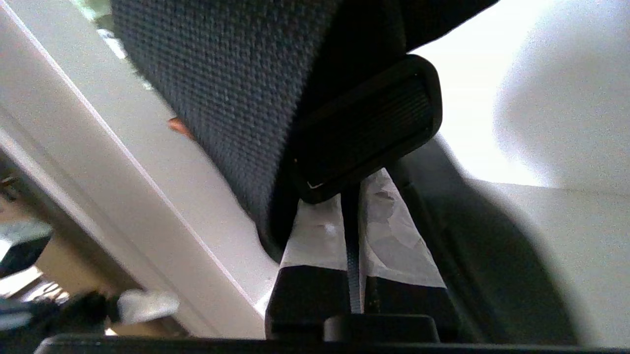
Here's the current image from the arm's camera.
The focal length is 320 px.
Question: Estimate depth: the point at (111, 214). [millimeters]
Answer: Depth: 602 millimeters.

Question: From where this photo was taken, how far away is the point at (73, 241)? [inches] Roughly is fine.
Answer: About 23 inches from the camera.

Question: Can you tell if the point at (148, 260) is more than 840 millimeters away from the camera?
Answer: No

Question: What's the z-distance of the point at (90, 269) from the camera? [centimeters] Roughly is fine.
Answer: Maybe 60 centimeters.

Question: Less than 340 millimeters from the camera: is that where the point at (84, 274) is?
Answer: No

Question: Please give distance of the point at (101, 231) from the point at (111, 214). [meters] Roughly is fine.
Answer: Best guess: 0.04 meters.

